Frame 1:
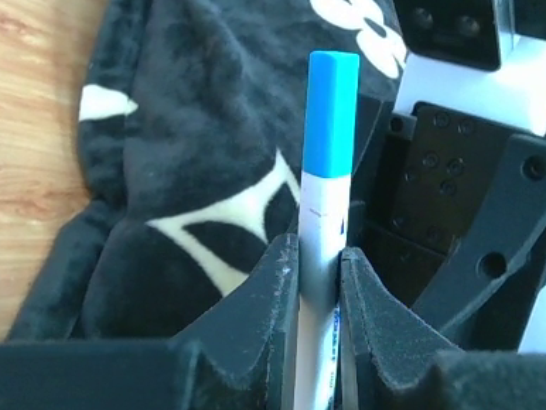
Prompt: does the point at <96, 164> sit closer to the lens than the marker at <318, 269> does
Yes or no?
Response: No.

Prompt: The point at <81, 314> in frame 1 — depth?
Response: 343 millimeters.

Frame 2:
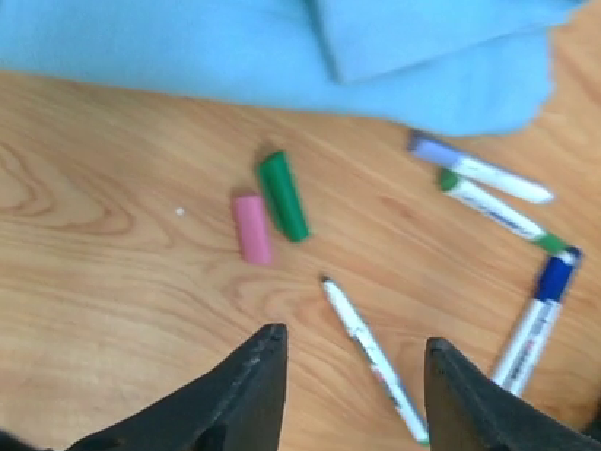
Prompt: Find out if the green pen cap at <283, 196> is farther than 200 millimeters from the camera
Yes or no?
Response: Yes.

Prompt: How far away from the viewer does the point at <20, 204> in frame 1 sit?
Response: 391 millimeters.

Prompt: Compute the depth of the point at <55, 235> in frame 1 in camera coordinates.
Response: 397 millimeters.

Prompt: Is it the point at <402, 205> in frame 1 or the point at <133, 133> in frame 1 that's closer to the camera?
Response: The point at <402, 205> in frame 1.

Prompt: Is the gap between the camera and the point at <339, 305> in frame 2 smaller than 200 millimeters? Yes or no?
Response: No.

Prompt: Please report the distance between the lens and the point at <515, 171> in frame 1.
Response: 162 millimeters.

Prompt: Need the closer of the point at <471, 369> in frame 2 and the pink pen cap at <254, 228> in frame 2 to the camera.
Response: The point at <471, 369> in frame 2.

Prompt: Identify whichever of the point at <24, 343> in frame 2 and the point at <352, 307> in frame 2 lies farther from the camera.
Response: The point at <352, 307> in frame 2.

